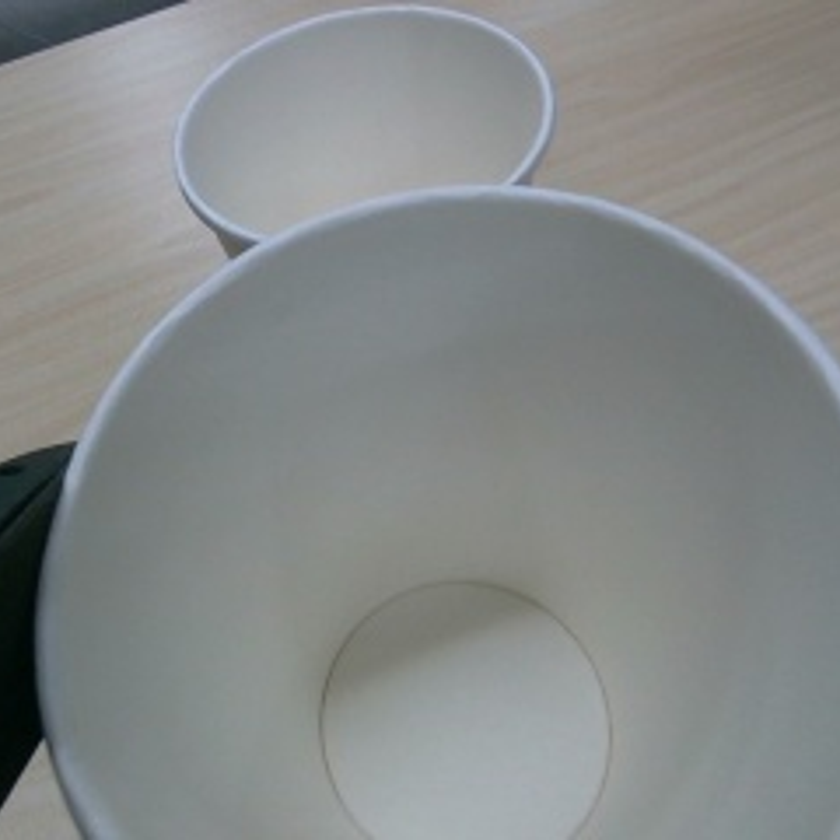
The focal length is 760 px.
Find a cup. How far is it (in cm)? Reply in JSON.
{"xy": [386, 99], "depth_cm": 17.7}
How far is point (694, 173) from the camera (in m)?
0.26
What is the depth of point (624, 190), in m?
0.26
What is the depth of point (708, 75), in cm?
28.8
